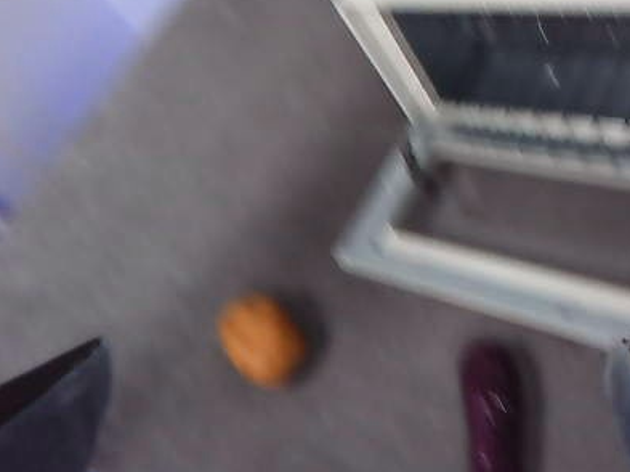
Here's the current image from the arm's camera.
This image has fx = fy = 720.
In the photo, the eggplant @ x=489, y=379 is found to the right of the gripper.
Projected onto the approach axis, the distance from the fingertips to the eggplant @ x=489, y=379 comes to 33.2 cm.
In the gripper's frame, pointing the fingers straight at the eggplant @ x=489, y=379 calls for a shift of 8.6 cm to the right and 22.0 cm down.
